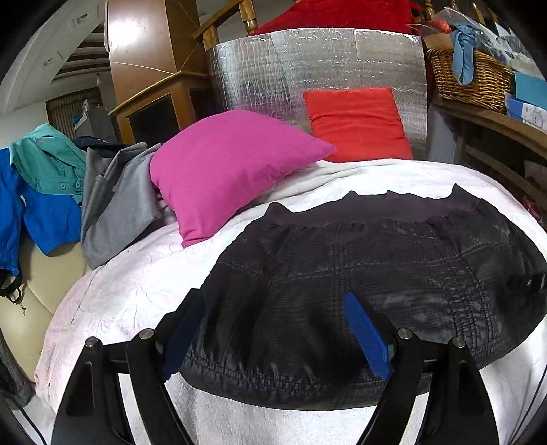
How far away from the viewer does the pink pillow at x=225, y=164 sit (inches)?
15.7 inches
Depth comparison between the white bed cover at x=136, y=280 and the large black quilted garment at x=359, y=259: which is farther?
The white bed cover
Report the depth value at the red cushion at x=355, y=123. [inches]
26.1 inches
